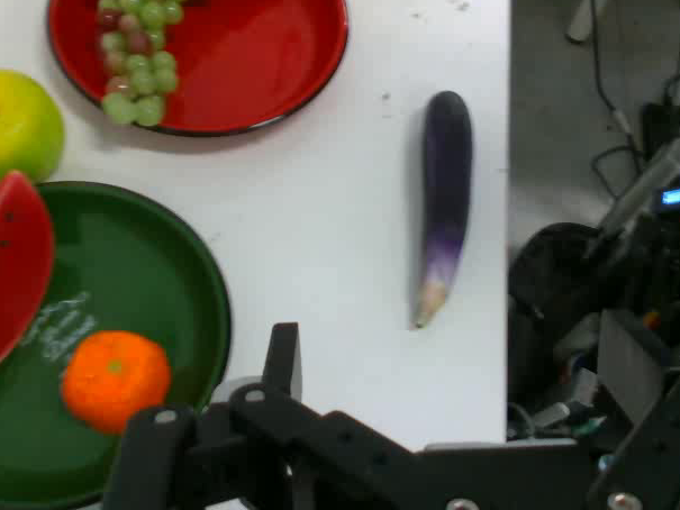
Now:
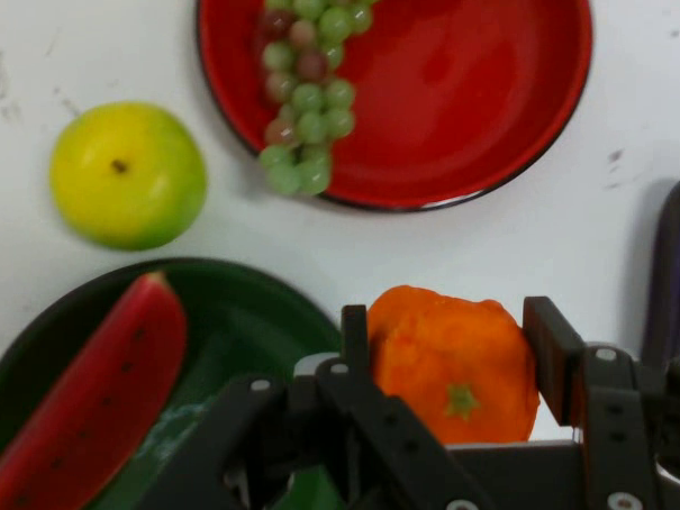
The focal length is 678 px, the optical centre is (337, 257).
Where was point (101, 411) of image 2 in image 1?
out of view
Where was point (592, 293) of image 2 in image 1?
[378, 188]
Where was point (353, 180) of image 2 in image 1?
[184, 124]
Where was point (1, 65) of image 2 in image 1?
out of view
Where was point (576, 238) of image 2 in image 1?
[361, 153]
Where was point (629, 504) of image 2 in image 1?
on the gripper
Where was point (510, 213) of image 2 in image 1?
[310, 141]
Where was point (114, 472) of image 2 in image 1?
[0, 350]
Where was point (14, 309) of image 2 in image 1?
out of view
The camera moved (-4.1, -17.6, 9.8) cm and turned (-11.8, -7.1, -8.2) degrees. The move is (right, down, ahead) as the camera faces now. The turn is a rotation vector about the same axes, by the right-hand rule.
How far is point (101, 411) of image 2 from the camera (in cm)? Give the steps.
Match in image 1: out of view, so can't triangulate
Estimated depth ≈ 33.6 cm
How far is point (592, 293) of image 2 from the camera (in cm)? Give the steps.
Match in image 1: (378, 188)
Lens distortion: small
Without the rotation = (378, 188) rotated by (11.8, 7.1, 8.2) degrees = (488, 53)
Parallax in y = 53 - 293 = -240 px
Pixels from centre = 53 - 257 = -204 px
Depth = (focal length × move down - pixels from centre × move ahead) / parallax = (678 × (-17.6) - (-204) × 9.8) / (-240) = (-11932.8 - (-1999.2)) / (-240) = -9933.6 / (-240) = 41.4 cm
